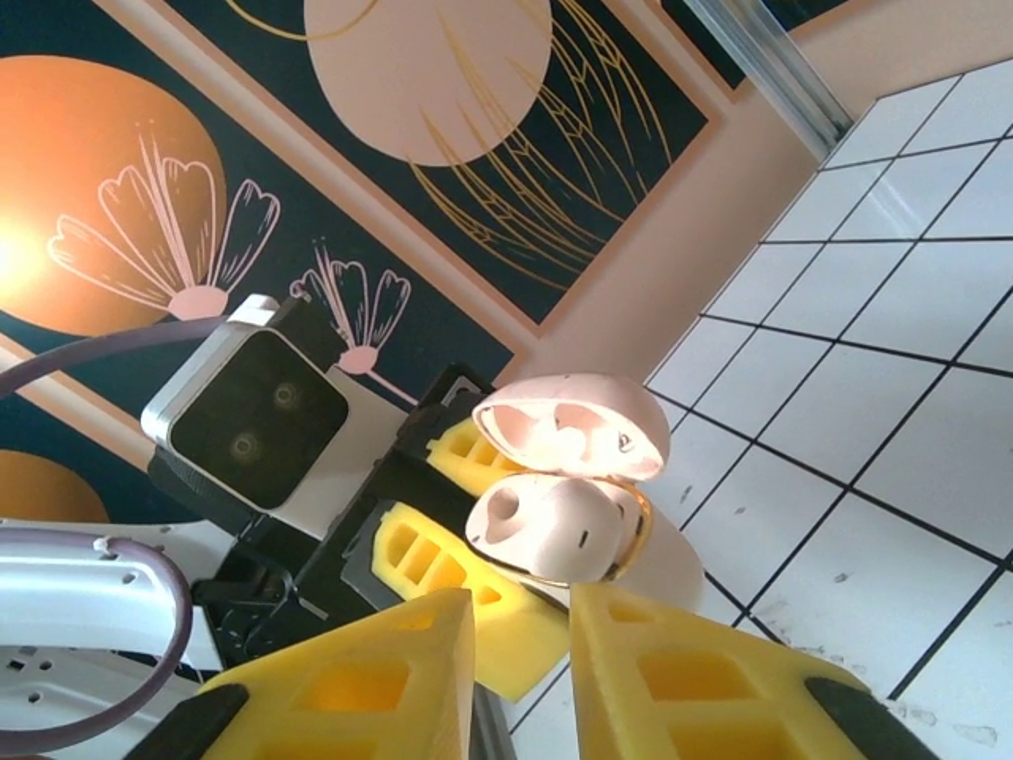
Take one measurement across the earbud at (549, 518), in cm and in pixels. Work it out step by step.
Real size ≈ 2.0 cm
Opposite edges: (529, 572), (565, 479)
Apparent size = √((565 - 529)² + (572 - 479)²) = 100 px
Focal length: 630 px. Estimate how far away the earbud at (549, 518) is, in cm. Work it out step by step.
Depth = focal length × real size / apparent size = 630 × 2.0 / 100 = 12.6 cm
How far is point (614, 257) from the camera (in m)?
0.73
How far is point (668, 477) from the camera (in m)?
0.54
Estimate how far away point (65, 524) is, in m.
0.33
